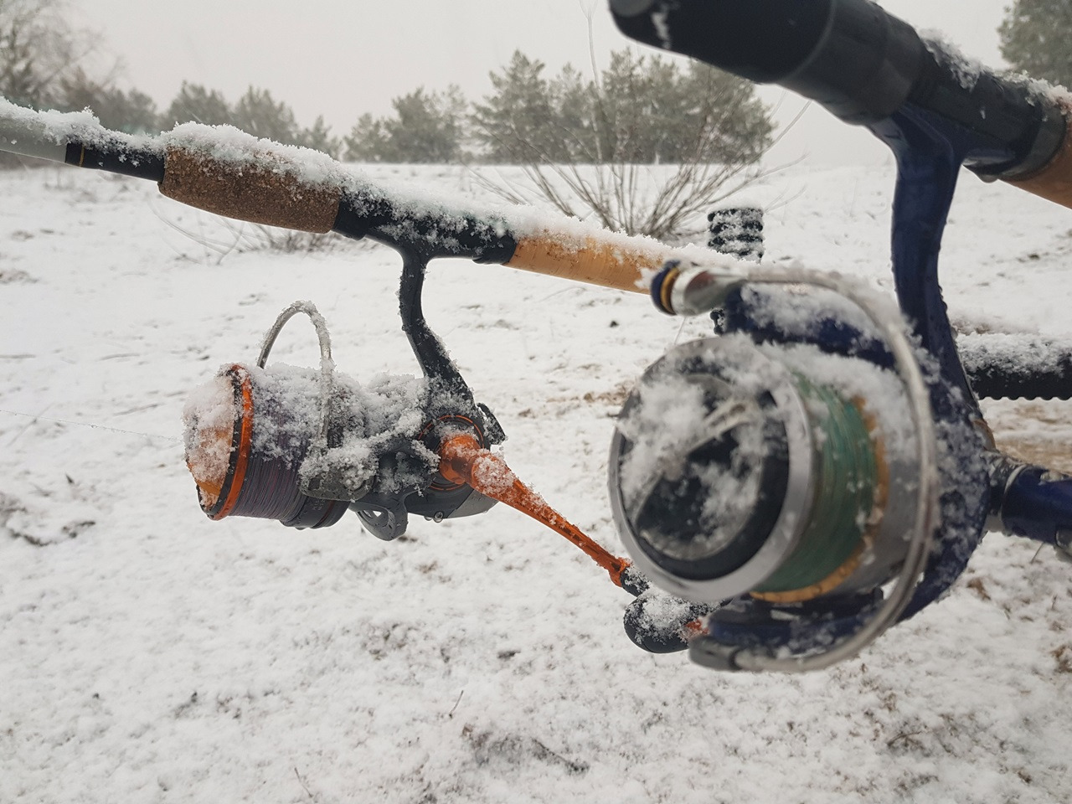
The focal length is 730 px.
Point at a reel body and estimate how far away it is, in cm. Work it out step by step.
Pixel: (793, 471)
Opposite edges: (770, 668), (812, 272)
Apparent span = √((812 - 770)² + (668 - 272)²) = 398 px
Real span ≈ 9.5 cm
Depth = focal length · real span / apparent span = 730 · 9.5 / 398 = 17.4 cm
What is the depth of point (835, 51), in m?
0.188
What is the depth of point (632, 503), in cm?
18.2
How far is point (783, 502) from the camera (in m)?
0.164
